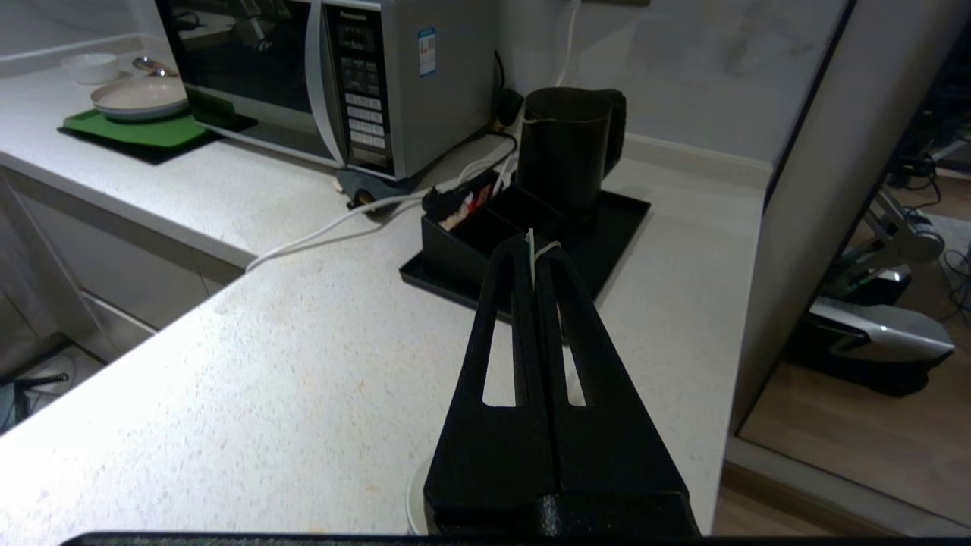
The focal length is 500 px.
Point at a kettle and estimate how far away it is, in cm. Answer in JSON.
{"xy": [571, 142], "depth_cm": 64.0}
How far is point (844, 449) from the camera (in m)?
1.468
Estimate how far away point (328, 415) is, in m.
0.480
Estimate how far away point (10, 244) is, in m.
1.316
